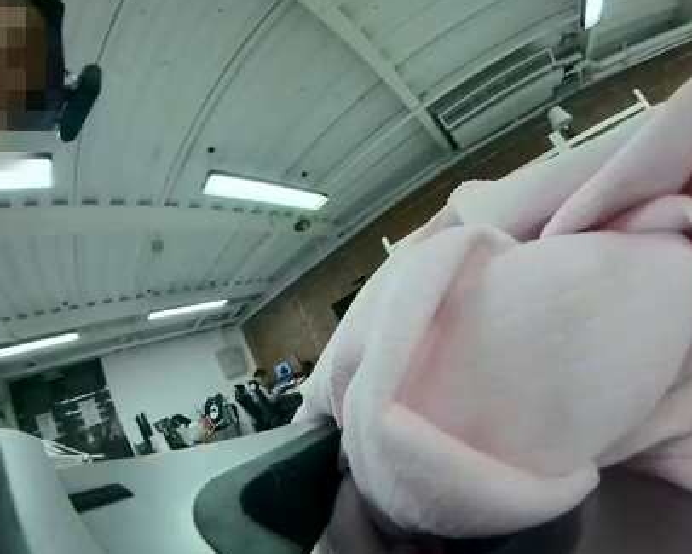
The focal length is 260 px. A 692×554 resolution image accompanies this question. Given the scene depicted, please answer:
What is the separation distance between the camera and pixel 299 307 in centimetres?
530.0

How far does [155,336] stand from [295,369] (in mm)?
3097

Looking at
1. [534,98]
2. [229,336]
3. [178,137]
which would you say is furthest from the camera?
[229,336]

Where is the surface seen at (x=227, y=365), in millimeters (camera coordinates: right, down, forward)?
(-2757, 1962, 5569)

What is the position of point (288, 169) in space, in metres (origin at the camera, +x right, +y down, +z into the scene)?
(-0.654, -1.200, 2.830)

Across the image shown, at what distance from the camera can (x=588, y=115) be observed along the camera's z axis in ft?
6.817

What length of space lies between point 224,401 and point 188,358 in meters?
3.379

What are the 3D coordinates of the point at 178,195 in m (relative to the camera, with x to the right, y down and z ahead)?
(-1.702, -0.837, 2.418)

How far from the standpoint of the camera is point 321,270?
4.847 metres

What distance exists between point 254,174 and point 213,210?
2.143ft

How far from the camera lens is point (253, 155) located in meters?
2.418

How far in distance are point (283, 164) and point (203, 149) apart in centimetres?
86.0

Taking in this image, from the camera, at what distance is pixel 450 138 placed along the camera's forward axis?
2.994m

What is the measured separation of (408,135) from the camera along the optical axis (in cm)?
296.9

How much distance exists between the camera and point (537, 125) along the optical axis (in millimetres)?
2508

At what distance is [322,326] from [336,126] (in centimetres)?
348.8

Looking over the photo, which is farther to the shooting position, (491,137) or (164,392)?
(164,392)

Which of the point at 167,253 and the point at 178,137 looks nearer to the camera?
the point at 178,137

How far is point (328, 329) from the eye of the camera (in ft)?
15.898

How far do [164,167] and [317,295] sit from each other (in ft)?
11.042

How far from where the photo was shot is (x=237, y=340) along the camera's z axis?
6.052 meters

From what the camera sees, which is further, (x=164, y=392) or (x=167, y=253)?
(x=164, y=392)

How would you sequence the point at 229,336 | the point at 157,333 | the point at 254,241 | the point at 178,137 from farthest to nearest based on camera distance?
the point at 229,336, the point at 157,333, the point at 254,241, the point at 178,137
